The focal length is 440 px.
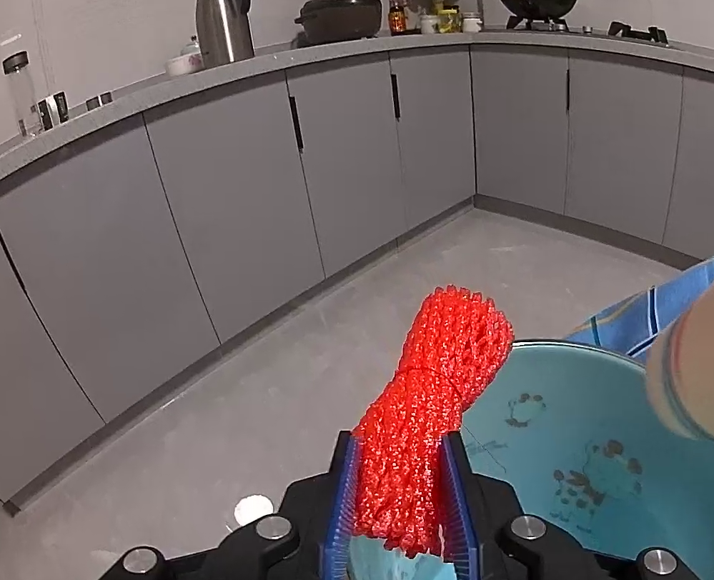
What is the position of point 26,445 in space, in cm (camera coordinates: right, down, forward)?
(-83.1, 34.9, 81.6)

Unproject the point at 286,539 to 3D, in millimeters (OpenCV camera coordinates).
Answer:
(-14, 45, 71)

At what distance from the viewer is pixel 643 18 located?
1316 mm

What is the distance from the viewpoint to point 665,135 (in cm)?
111.5

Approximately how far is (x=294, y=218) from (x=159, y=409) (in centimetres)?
65.4

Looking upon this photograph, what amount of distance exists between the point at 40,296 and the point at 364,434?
0.958 meters

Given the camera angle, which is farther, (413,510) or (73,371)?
(73,371)

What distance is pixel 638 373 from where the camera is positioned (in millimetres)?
225

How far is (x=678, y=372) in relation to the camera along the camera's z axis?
112 millimetres

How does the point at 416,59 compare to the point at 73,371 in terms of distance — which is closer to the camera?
the point at 73,371

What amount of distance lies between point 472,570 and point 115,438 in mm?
1222

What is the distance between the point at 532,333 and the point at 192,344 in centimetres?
92.6

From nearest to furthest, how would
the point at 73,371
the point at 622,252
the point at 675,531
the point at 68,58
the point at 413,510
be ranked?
the point at 413,510 → the point at 675,531 → the point at 73,371 → the point at 68,58 → the point at 622,252

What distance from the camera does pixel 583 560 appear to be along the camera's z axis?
2.30 inches

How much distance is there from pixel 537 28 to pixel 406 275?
3.798 ft

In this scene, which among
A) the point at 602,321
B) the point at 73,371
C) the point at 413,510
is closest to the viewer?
the point at 413,510

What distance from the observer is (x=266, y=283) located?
1.245 metres

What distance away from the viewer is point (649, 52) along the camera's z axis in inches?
39.57

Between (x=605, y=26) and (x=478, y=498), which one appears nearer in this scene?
(x=478, y=498)

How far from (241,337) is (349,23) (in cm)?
111.7

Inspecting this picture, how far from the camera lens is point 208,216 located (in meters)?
1.040

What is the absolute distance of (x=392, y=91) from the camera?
1318 millimetres

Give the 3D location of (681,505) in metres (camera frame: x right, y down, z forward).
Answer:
(0.193, 0.125, 0.188)
